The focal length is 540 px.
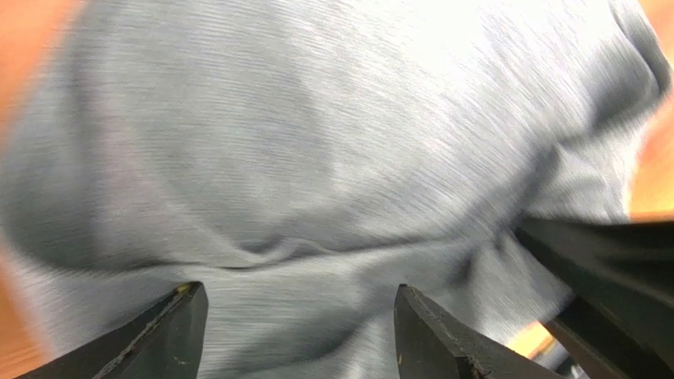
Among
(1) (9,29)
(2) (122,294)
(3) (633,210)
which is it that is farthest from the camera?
(3) (633,210)

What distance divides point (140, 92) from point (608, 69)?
7.74 inches

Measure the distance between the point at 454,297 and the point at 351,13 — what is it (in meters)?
0.109

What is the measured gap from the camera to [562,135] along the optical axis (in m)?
0.231

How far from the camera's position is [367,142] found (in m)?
0.172

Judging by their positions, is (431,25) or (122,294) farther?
(431,25)

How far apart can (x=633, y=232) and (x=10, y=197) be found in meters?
0.196

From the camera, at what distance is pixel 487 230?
0.212 metres

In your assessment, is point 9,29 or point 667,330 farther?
point 667,330

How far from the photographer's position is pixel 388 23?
16.8 centimetres

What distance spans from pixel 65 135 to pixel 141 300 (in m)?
0.047

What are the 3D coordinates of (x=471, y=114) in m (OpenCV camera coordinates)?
(0.048, -0.027, 0.199)

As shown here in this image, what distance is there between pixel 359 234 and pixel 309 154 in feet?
0.116

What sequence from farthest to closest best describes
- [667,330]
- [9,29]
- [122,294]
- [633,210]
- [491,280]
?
[633,210] > [491,280] > [667,330] > [122,294] > [9,29]

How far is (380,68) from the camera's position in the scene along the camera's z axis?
17.0 centimetres

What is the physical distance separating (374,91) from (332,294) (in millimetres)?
66

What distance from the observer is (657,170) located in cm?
29.7

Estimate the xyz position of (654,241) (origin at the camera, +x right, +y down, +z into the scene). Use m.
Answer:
(0.110, 0.018, 0.191)

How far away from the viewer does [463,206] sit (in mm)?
203

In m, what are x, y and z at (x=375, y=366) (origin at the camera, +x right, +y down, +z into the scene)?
(0.013, 0.062, 0.184)

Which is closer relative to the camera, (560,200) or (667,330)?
(667,330)

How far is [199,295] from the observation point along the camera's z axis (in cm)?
14.1

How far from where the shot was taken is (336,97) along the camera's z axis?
0.162m
